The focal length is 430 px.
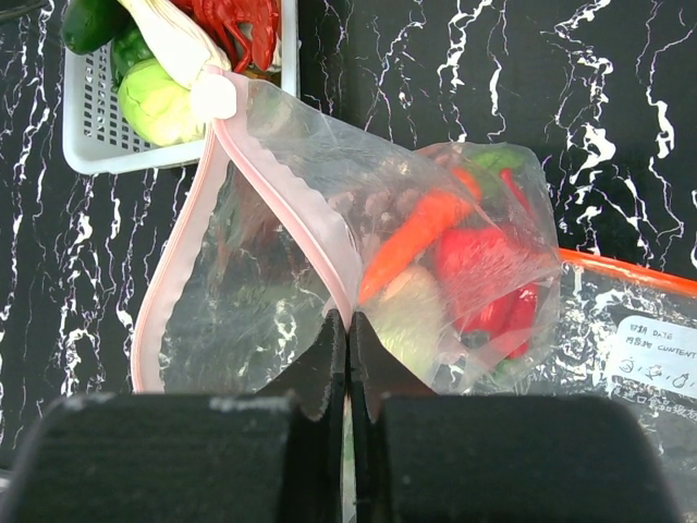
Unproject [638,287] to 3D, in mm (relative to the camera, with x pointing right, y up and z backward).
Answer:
(246, -18, -363)

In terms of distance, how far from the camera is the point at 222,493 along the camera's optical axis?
0.030 metres

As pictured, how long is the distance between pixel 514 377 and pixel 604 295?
0.350 feet

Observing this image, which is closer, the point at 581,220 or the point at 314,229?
the point at 314,229

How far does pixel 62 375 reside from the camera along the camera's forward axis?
54.1 centimetres

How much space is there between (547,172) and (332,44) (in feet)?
0.905

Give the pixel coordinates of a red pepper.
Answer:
(479, 271)

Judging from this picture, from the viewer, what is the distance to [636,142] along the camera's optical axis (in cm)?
37.8

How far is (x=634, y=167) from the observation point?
1.234 feet

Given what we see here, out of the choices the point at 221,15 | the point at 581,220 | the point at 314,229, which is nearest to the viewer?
the point at 314,229

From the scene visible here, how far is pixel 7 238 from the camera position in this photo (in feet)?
1.968

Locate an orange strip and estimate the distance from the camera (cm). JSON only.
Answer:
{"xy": [632, 278], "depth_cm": 36.6}

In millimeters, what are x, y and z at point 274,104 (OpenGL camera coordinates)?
(-33, 68, -178)

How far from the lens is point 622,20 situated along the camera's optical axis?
0.394 metres

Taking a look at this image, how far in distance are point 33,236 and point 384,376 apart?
2.205ft

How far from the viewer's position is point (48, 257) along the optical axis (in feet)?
1.876

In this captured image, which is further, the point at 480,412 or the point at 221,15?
the point at 221,15

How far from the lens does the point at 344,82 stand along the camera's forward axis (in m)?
0.471

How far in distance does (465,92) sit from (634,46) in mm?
153
